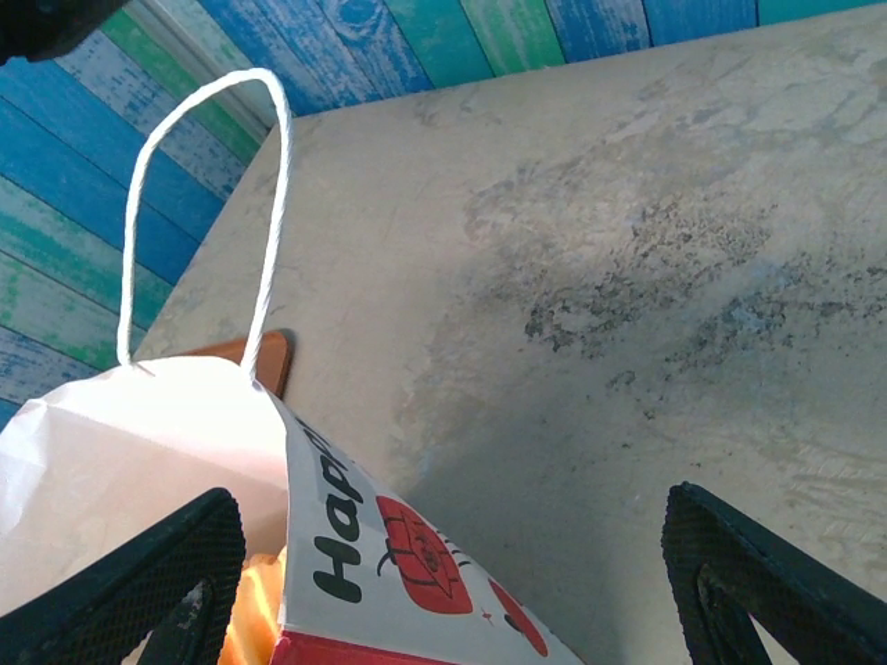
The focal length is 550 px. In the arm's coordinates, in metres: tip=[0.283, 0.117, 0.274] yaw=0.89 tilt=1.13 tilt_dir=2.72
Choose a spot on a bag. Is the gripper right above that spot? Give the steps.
Bag: pixel (103, 456)
Going straight down, the gripper lands at: (694, 630)
Offset right in the picture ~ -0.190 m
Offset up in the picture ~ 0.056 m
Picture right, in the arm's axes = (cos(yaw), sin(yaw)) = (cos(0.89), sin(0.89)) = (0.629, 0.777)
Picture up, in the arm's axes = (-sin(yaw), cos(yaw)) = (-0.777, 0.629)
Move = offset right * picture right + offset up * picture up = -0.190 * (0.629, 0.777) + 0.056 * (-0.777, 0.629) = (-0.163, -0.112) m
New position = tip + move = (0.283, 0.117) + (-0.163, -0.112) = (0.120, 0.005) m
Distance to move = sqrt((-0.163)**2 + (-0.112)**2) = 0.198 m
Lined up (within 0.02 m)? 0.198 >= 0.02, so no
